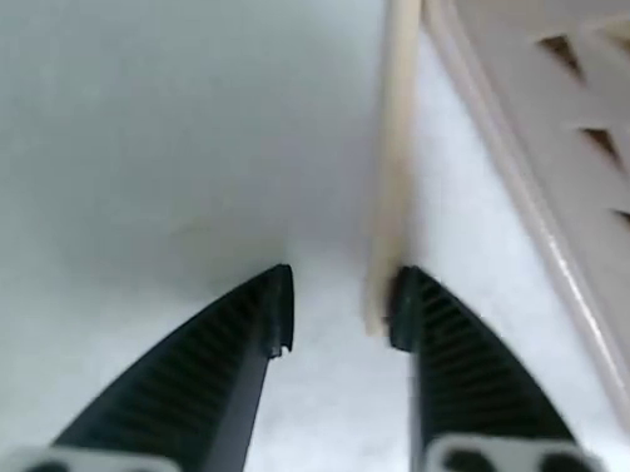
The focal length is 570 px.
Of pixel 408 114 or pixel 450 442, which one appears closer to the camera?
pixel 450 442

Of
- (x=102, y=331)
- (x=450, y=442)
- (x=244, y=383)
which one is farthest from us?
(x=102, y=331)

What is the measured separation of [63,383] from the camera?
5.26 inches

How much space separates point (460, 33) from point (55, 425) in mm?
131

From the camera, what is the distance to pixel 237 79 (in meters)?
0.127

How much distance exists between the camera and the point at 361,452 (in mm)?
150

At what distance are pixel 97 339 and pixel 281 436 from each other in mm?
51

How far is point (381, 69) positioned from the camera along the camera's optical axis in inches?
5.19

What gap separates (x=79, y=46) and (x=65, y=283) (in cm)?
5.2

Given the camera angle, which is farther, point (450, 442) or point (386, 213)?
point (386, 213)

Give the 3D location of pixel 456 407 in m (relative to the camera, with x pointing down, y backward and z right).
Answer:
(0.027, -0.092, 0.022)

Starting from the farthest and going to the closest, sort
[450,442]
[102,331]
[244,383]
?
[102,331] > [244,383] > [450,442]

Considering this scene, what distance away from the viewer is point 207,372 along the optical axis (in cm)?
10.0

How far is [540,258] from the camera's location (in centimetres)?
14.8

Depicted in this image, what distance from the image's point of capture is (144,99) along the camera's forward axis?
0.409 feet

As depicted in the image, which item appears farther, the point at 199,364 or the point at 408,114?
the point at 408,114

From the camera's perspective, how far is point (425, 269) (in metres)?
0.143

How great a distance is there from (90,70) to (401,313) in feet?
0.279

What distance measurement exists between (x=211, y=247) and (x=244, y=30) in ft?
0.164

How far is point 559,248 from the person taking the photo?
146 millimetres

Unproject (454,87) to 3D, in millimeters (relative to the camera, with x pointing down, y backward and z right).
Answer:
(-36, -136, 33)

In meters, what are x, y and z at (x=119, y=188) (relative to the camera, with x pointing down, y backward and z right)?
(-0.011, -0.128, -0.044)

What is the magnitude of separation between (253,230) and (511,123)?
0.221 ft
